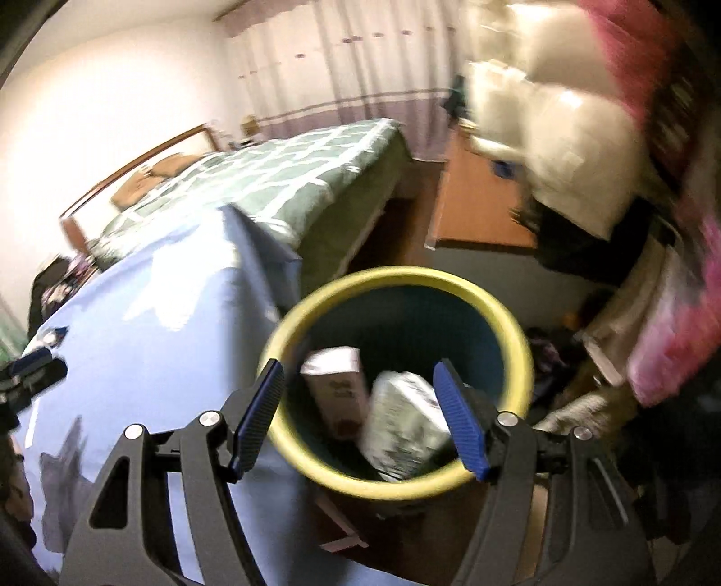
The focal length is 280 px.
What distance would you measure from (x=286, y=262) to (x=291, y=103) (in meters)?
2.979

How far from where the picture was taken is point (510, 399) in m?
0.173

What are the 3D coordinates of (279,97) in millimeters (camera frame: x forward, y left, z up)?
(2525, 901, 2295)

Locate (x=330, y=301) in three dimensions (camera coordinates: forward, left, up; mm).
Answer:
(301, 30, -7)

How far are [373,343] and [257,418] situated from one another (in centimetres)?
26.1

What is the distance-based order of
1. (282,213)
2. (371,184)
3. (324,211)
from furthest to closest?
(371,184)
(324,211)
(282,213)

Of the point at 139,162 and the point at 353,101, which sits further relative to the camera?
the point at 353,101

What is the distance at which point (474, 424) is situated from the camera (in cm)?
7.2

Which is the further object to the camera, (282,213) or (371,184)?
(371,184)

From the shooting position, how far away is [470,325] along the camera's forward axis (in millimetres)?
267

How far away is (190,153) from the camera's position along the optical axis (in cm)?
226.0

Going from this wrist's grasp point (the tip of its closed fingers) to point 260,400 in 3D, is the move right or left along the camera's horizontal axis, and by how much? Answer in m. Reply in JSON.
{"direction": "left", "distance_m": 0.034}

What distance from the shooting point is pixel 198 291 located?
275 millimetres

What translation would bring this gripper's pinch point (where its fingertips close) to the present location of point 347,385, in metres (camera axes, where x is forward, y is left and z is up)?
(0.142, 0.011, -0.054)

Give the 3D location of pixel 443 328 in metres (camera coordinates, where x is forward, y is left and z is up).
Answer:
(0.299, -0.096, -0.037)

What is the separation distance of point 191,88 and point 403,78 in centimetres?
231.4

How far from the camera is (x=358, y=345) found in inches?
13.10

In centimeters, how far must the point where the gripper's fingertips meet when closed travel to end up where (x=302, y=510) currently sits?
12.8

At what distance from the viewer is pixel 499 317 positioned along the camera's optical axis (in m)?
0.228

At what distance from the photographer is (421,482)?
14.6cm

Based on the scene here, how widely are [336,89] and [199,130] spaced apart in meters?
1.571

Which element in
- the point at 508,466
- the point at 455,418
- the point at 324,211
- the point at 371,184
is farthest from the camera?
the point at 371,184

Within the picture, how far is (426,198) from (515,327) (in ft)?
6.703

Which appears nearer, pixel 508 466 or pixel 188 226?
pixel 508 466

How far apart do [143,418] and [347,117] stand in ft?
10.167

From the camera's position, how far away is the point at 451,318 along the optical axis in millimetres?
286

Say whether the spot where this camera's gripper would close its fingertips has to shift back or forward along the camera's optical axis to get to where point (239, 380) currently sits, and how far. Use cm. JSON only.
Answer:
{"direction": "forward", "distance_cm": 7.1}
